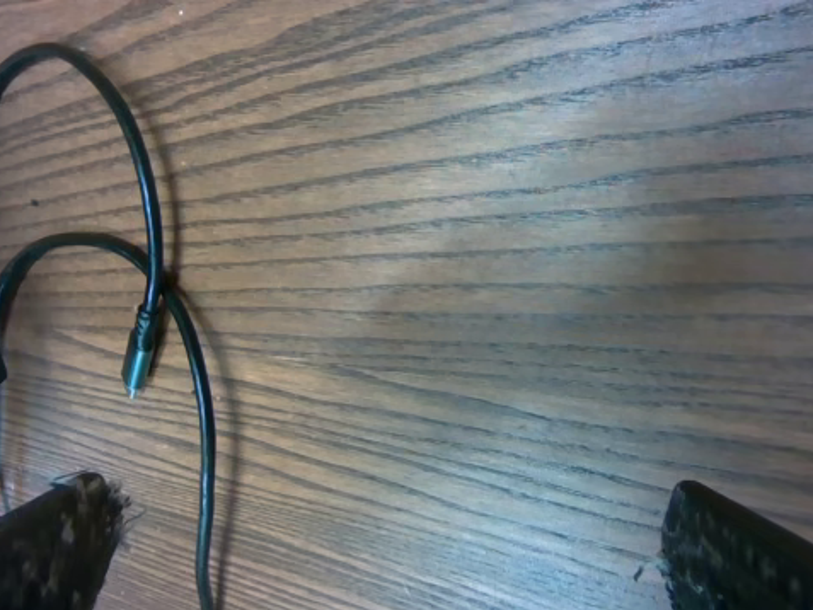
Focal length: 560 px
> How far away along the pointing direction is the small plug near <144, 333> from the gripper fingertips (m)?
0.105 m
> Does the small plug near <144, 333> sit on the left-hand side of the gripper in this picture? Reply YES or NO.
YES
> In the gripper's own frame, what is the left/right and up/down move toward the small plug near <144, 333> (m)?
0.093 m to the left, 0.021 m down
